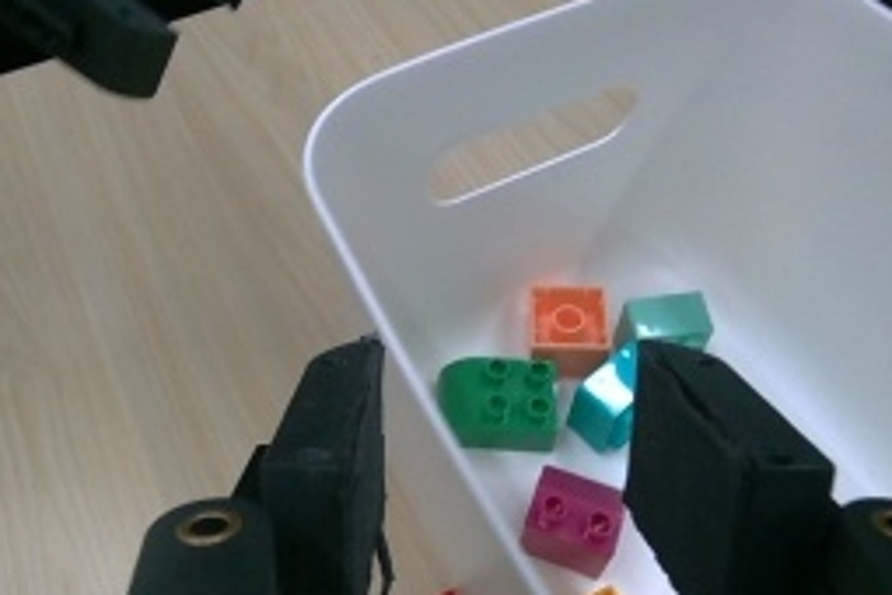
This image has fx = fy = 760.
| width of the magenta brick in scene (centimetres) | 3.1 |
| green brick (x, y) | (501,400) |
